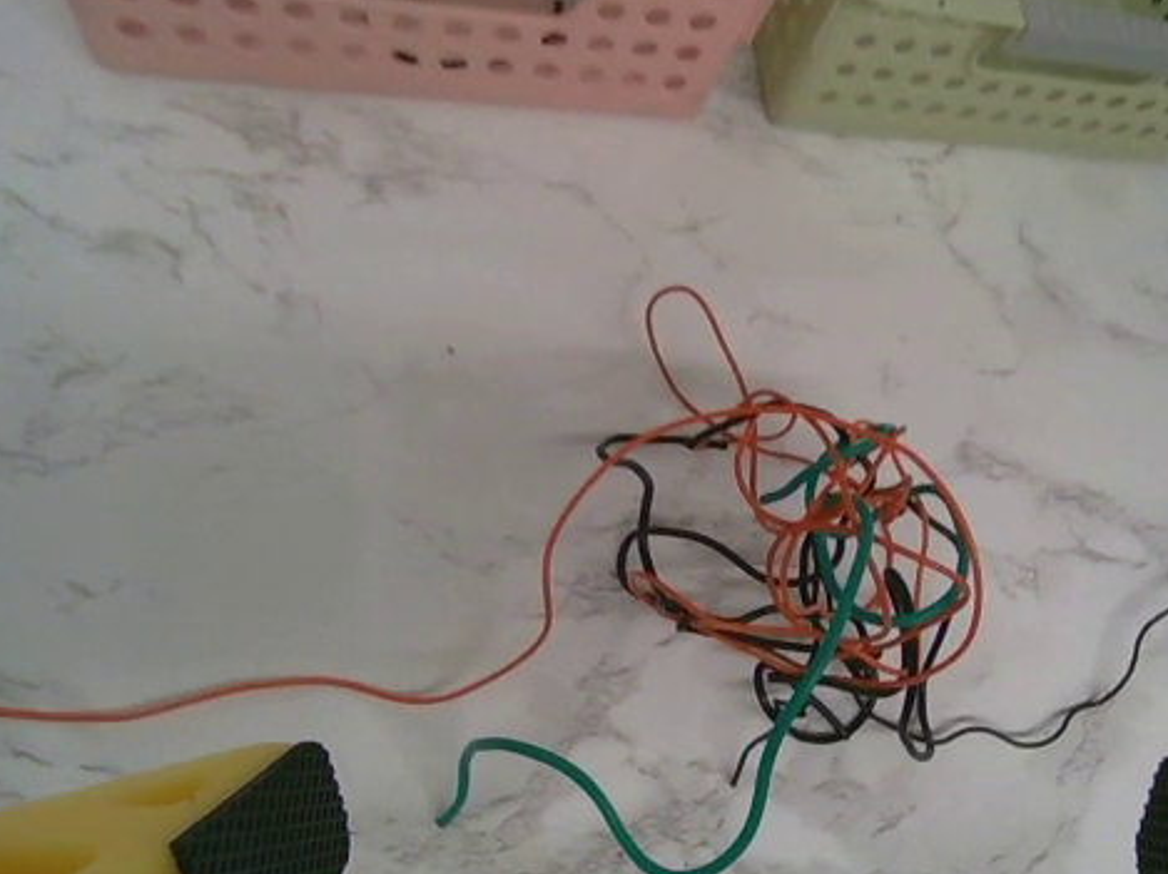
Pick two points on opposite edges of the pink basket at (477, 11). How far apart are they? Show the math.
Physical span ≈ 19.6 cm
Opposite edges: (75, 11), (765, 11)
Span in the image = 765 - 75 = 690 px
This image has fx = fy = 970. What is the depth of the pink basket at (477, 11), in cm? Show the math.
Distance = focal length × physical span / span in the image = 970 × 19.6 / 690 = 27.6 cm
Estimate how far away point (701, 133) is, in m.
0.357
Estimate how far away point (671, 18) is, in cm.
29.7
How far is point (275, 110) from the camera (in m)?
0.307
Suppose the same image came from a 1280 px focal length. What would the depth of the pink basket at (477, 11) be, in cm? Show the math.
Distance = focal length × physical span / span in the image = 1280 × 19.6 / 690 = 36.4 cm
